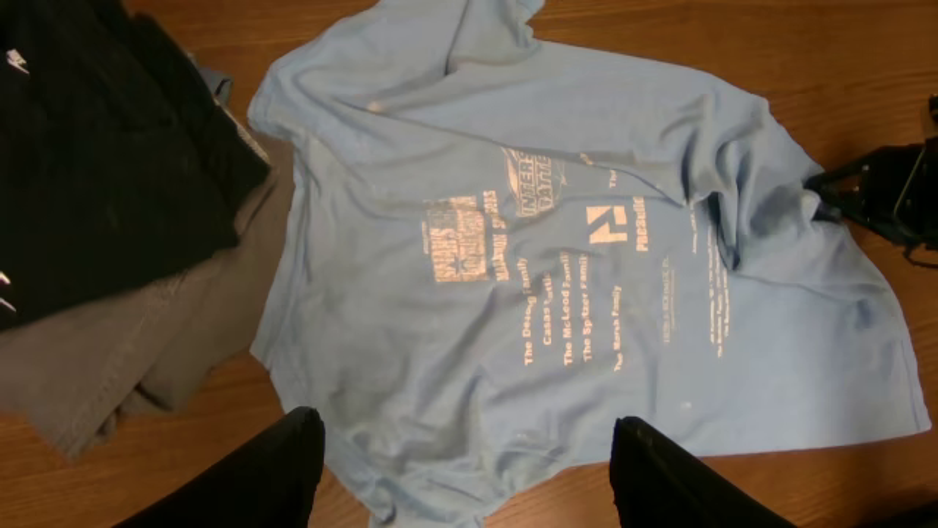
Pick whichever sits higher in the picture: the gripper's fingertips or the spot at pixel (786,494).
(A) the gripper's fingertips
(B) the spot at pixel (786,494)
(A) the gripper's fingertips

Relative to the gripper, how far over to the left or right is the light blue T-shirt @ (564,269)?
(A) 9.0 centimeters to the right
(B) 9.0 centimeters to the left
(A) 9.0 centimeters to the right

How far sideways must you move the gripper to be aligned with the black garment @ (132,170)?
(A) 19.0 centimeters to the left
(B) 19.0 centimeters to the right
(A) 19.0 centimeters to the left

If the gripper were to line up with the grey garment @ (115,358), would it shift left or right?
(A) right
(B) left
(B) left

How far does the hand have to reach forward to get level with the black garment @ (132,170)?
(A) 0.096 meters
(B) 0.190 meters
(B) 0.190 meters

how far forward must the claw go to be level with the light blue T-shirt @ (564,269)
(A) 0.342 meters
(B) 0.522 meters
(A) 0.342 meters

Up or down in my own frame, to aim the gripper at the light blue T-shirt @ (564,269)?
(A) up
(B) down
(B) down

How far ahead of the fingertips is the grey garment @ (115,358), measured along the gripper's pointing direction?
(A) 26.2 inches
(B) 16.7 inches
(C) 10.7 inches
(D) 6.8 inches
(D) 6.8 inches

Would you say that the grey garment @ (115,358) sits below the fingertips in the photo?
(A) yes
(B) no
(B) no

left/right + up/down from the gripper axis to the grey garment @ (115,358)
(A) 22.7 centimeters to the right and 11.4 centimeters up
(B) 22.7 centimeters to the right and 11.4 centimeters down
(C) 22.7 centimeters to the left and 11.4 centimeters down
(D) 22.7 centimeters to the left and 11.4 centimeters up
(C) 22.7 centimeters to the left and 11.4 centimeters down

